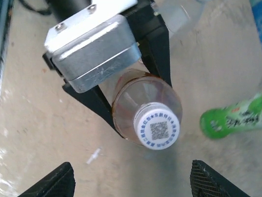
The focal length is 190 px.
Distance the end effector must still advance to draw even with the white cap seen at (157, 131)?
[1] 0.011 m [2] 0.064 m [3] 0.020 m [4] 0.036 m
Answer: [4] 0.036 m
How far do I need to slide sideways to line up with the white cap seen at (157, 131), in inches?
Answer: Right: 0.6 in.
